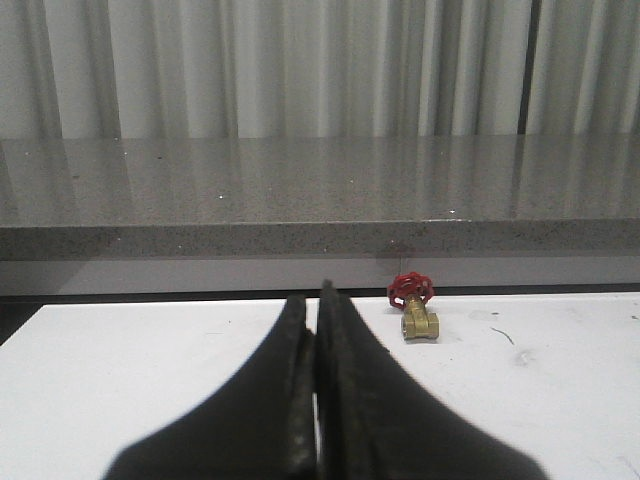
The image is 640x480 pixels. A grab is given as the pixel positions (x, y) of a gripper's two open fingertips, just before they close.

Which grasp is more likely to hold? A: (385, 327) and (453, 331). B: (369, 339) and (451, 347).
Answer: A

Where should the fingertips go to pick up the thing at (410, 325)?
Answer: [[381, 298], [438, 299]]

